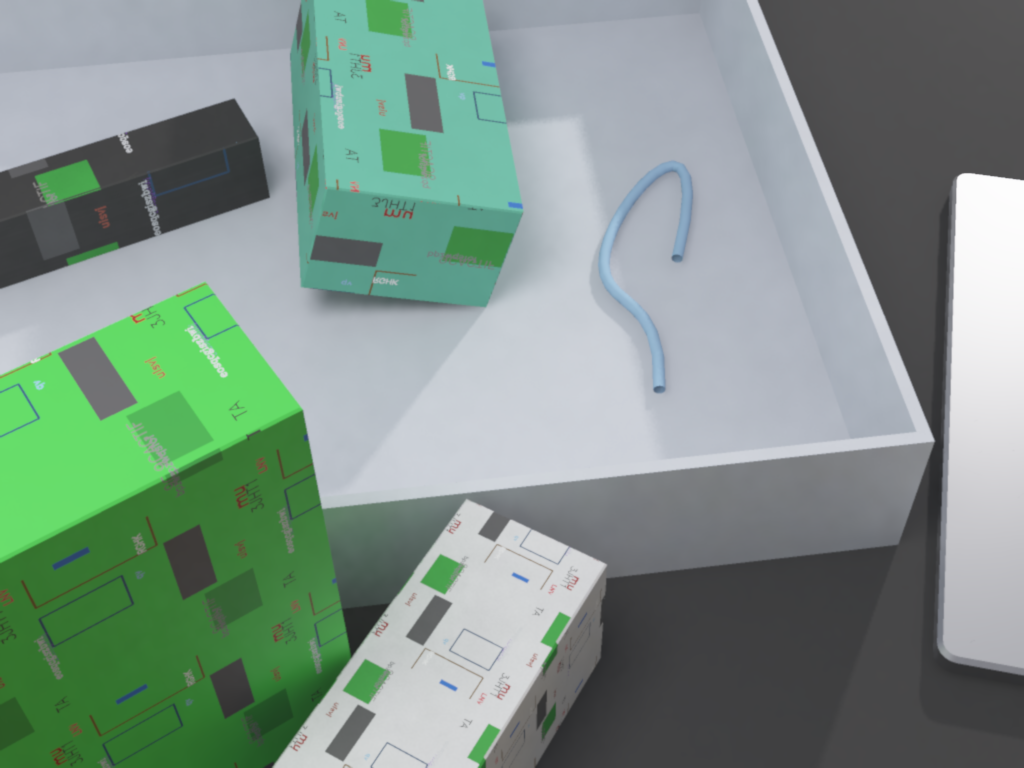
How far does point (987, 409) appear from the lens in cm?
67.1

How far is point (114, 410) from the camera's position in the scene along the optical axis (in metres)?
0.41

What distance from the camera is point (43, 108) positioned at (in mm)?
833

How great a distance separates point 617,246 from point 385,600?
0.24 meters

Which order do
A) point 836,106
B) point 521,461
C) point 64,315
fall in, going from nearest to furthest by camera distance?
1. point 521,461
2. point 64,315
3. point 836,106

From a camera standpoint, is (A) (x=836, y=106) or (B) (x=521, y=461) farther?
(A) (x=836, y=106)

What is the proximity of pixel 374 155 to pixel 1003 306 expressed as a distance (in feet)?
1.05

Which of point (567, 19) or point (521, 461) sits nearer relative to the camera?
point (521, 461)

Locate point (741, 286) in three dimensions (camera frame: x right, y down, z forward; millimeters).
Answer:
(118, -50, 736)

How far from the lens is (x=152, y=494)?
40.0 cm

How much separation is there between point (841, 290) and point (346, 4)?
0.30 metres

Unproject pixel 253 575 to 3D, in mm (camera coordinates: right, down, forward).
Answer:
(-82, 61, 455)

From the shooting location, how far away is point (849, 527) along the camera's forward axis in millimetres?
621

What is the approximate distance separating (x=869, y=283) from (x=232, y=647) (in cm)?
32.7

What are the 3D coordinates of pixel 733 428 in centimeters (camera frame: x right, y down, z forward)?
(10.5, 2.1, 67.6)

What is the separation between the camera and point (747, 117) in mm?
797

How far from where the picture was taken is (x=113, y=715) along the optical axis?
460 mm

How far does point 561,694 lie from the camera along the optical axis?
22.14 inches

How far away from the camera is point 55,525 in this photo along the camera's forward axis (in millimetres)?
389

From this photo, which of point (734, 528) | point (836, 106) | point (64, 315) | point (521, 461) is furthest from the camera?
point (836, 106)

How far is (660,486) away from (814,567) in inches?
3.82

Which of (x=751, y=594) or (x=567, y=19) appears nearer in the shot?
(x=751, y=594)

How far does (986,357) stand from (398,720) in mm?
353
